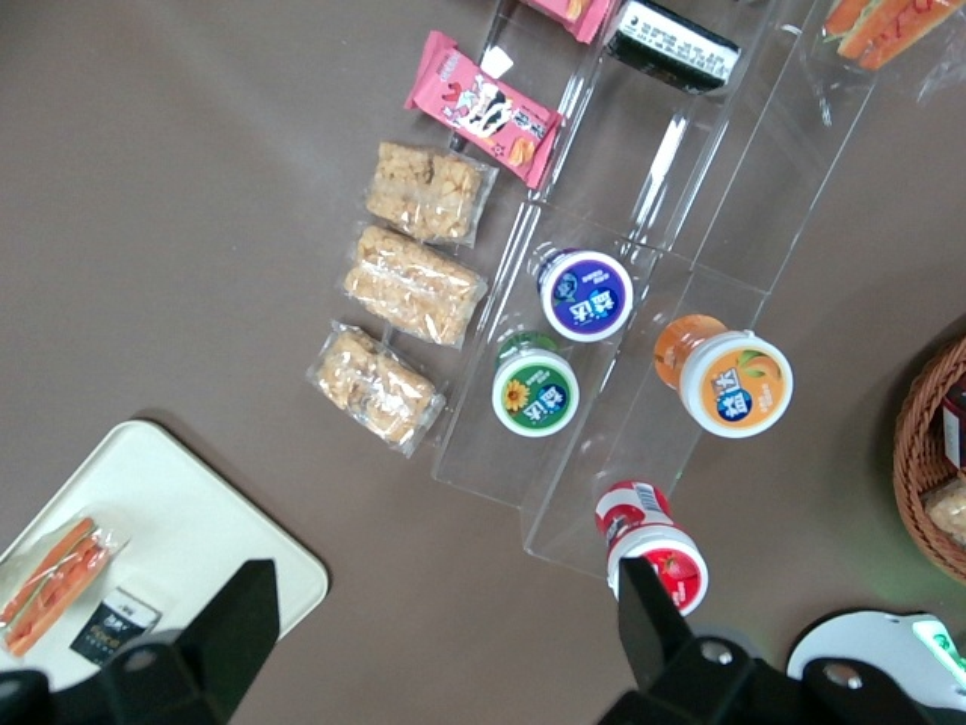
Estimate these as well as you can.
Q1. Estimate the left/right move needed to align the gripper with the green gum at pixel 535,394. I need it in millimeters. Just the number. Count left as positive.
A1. -37

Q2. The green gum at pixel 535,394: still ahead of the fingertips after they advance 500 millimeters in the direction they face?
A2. nope

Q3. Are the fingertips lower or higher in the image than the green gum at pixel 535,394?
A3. lower

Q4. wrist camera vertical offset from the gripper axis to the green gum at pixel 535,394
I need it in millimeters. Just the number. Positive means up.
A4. 7

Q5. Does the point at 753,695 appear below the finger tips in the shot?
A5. yep

